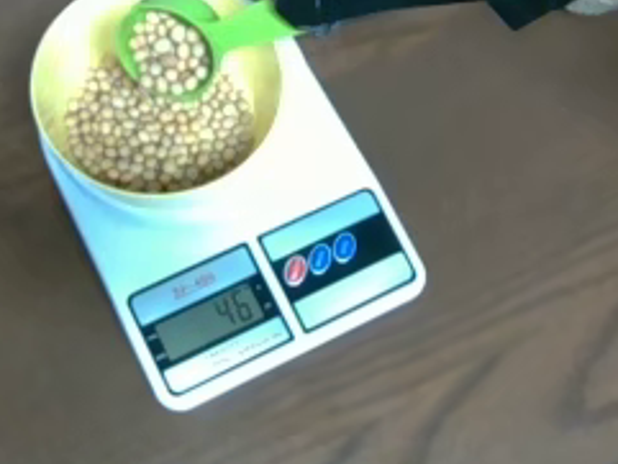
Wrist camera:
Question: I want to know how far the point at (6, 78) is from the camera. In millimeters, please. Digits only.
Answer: 465

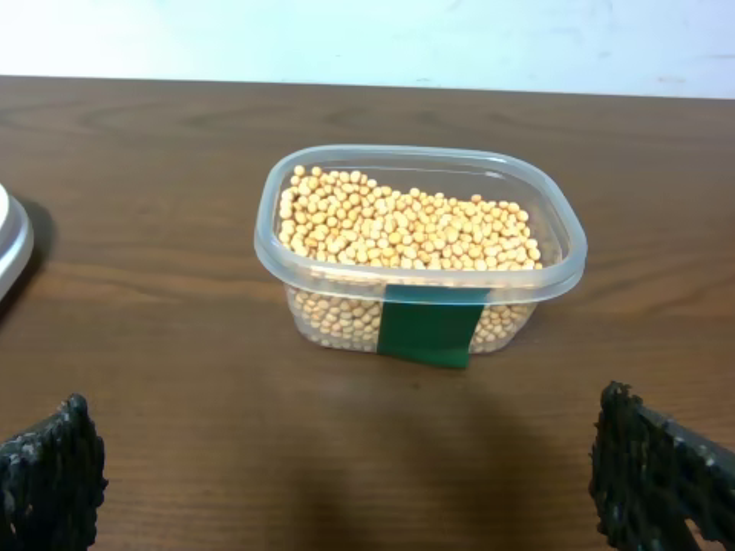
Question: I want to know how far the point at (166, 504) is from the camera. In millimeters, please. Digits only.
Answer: 204

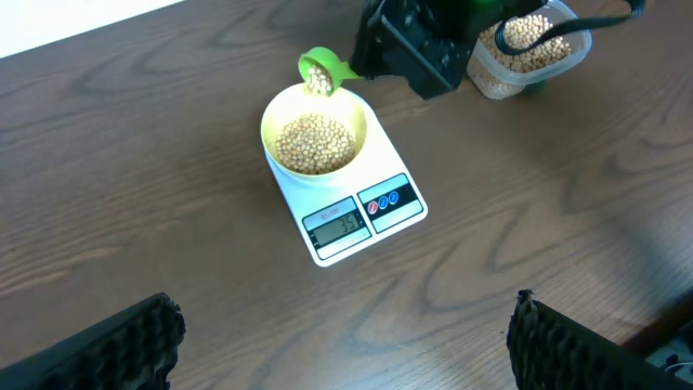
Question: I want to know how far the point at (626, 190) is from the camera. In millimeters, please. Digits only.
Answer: 472

